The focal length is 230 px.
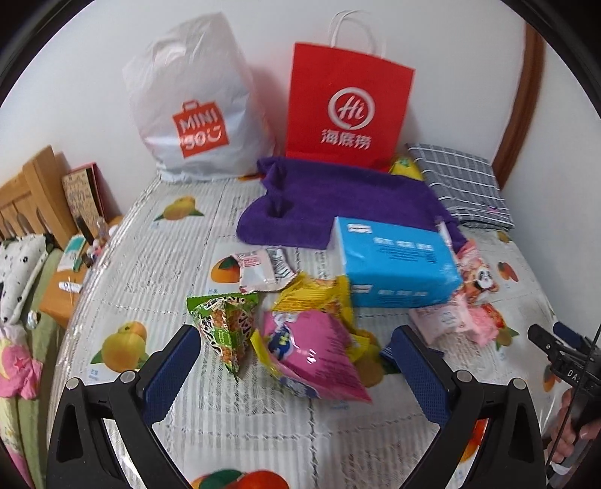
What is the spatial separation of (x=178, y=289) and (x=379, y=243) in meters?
0.23

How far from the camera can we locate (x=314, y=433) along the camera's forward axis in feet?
0.51

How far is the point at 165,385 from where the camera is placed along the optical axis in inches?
2.66

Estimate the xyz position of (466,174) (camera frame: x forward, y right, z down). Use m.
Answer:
(0.467, 0.463, -0.235)

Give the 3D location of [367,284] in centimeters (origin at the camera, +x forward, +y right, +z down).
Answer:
(22.3, 7.2, 2.3)

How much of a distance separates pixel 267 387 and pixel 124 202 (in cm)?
70.2

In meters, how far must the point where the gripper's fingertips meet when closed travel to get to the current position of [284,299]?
0.10

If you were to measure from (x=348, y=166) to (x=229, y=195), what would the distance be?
0.24 m

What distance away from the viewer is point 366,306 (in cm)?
24.9

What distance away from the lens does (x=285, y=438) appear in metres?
0.15

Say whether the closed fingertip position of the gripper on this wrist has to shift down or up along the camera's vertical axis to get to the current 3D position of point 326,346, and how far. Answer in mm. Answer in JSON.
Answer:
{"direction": "down", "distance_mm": 24}

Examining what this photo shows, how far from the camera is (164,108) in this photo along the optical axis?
0.28 m

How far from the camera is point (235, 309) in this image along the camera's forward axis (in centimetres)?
17.4

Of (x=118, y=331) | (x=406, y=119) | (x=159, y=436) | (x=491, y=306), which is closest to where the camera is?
(x=159, y=436)

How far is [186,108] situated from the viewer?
0.29 metres

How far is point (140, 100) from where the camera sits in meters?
0.26

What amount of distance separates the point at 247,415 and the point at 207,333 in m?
0.08

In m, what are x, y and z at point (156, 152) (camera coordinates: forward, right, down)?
(0.343, -0.262, -0.204)

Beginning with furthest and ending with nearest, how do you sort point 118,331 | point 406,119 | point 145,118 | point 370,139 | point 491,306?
point 406,119 → point 370,139 → point 145,118 → point 491,306 → point 118,331

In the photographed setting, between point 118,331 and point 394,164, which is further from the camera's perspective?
point 394,164

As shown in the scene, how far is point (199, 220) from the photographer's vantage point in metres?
0.33

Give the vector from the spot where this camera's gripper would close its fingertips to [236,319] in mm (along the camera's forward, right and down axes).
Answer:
(47, -47, 12)

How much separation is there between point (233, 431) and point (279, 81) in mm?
572

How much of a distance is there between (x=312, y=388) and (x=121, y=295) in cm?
24.3

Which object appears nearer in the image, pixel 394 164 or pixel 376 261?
pixel 376 261

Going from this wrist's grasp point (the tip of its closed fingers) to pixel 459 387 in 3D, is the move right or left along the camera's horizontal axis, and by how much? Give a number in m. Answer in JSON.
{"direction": "right", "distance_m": 0.056}

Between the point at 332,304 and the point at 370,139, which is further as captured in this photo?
the point at 370,139
